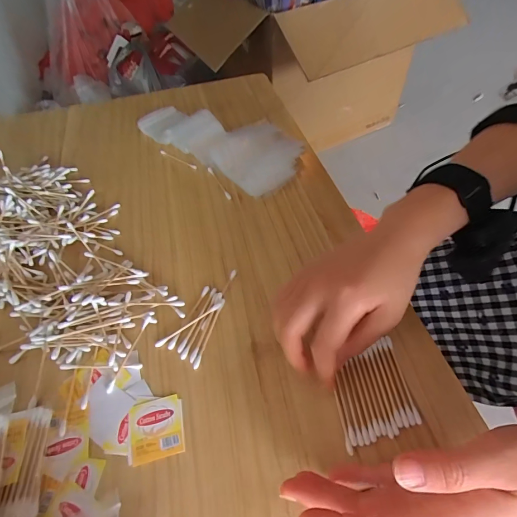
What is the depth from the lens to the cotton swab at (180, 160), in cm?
46.6
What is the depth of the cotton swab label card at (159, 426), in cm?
25.7
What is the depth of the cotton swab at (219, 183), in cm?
43.1
